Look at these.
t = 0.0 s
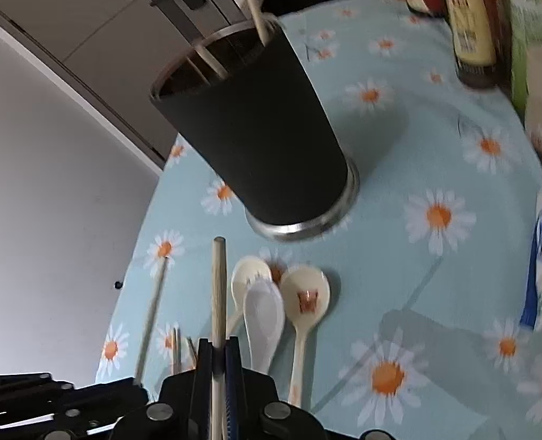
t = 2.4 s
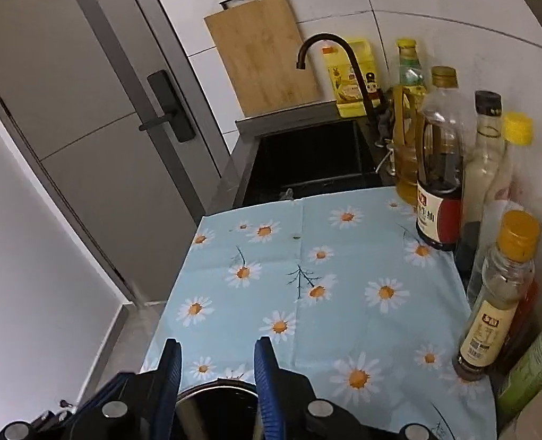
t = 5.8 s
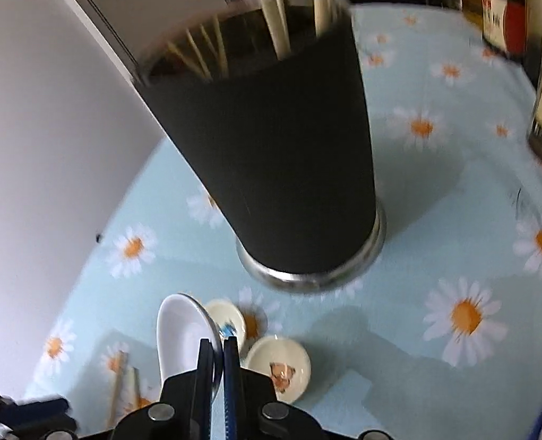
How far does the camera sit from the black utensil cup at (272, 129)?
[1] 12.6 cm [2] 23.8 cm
1
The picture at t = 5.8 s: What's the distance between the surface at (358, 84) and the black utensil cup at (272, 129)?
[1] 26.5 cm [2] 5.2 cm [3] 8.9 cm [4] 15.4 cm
2
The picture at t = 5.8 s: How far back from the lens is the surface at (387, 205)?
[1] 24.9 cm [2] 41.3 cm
1
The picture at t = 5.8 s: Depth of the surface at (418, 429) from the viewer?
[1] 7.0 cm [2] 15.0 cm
2
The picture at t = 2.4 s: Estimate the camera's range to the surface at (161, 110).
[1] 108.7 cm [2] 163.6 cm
1
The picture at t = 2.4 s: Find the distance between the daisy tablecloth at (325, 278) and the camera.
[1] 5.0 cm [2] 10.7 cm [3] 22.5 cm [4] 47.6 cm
4
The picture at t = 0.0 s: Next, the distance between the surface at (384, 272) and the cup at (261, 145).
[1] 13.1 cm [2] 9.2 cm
1
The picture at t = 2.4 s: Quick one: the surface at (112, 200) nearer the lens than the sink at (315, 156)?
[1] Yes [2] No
2
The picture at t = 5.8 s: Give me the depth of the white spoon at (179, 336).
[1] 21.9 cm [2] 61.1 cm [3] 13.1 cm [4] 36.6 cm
3
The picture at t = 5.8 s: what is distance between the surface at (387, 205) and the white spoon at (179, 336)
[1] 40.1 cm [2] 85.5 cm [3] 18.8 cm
3
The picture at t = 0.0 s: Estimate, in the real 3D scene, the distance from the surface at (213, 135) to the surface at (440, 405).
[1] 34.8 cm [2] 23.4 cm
2
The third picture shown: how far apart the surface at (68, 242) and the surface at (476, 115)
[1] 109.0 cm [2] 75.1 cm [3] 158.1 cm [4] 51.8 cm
3
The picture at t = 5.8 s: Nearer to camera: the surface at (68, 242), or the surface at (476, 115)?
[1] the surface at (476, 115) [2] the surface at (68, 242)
1
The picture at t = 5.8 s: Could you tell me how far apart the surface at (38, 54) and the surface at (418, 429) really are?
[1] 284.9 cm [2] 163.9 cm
2
